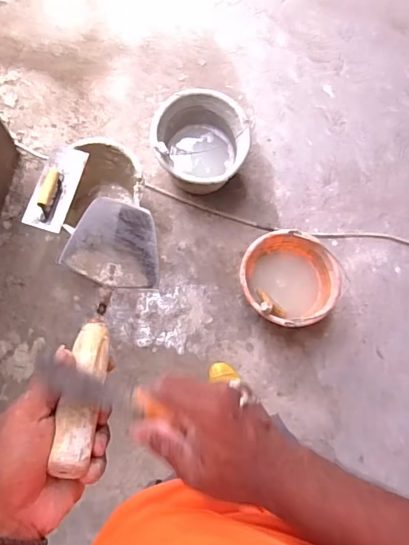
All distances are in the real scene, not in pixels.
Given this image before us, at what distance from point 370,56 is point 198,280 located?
3.216ft

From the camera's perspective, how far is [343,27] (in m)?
1.660

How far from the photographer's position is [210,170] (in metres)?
1.470

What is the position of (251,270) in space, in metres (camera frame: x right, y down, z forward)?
(0.125, -0.008, 1.323)

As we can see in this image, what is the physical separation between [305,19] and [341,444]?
137.5 cm

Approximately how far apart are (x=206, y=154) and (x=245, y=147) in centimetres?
15.8

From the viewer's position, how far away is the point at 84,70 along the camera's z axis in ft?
5.220

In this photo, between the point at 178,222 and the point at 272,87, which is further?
the point at 272,87

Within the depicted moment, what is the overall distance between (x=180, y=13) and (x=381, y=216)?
989mm

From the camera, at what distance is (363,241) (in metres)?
1.450

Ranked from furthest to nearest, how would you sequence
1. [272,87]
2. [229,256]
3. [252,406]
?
[272,87]
[229,256]
[252,406]

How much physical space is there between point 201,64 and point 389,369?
3.665 feet

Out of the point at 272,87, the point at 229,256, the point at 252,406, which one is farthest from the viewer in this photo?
the point at 272,87

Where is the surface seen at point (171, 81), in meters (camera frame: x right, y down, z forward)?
(-0.112, -0.643, 1.597)

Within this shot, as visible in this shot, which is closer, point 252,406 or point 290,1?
point 252,406

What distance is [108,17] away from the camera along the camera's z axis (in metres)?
1.659

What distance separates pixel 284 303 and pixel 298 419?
302 mm

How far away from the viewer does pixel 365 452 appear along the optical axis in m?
1.279

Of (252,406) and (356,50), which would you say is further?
(356,50)

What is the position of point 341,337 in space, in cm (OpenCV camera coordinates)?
(37.0, 17.4, 135.7)

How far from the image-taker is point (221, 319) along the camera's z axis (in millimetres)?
1376

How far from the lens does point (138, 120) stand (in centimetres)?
153.7

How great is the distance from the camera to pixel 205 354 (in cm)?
134.7
